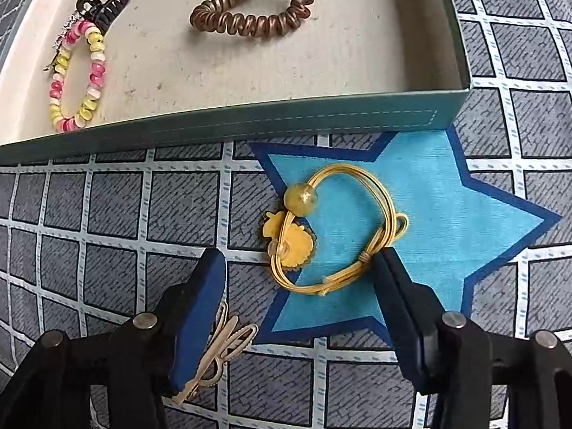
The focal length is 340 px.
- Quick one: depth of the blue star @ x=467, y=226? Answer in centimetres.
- Estimated at 12.1 centimetres.
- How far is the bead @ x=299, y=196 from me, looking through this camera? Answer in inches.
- 5.0 inches.
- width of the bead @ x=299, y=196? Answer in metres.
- I'd put it at 0.013 metres.
